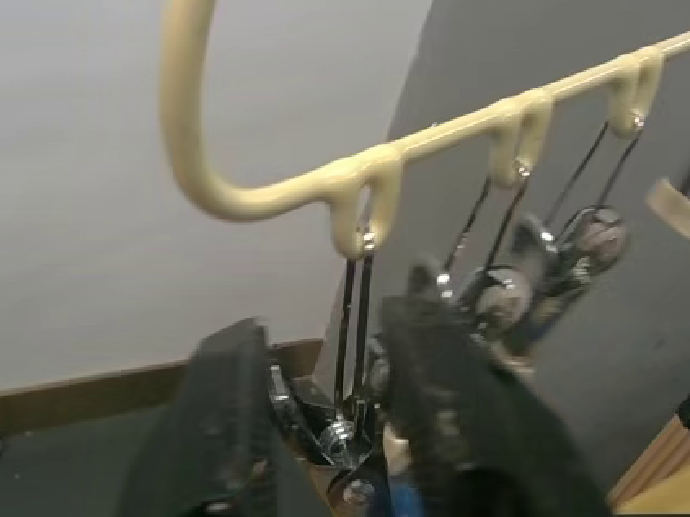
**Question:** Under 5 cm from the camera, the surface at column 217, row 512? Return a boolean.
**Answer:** false

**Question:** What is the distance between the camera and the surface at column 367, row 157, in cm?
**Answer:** about 9.0 cm

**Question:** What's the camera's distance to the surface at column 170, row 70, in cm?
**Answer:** about 11.2 cm

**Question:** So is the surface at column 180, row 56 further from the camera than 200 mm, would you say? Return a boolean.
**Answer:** false

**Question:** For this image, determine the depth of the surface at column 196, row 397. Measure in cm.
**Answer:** about 8.3 cm

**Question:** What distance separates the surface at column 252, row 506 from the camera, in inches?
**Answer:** about 2.7 in

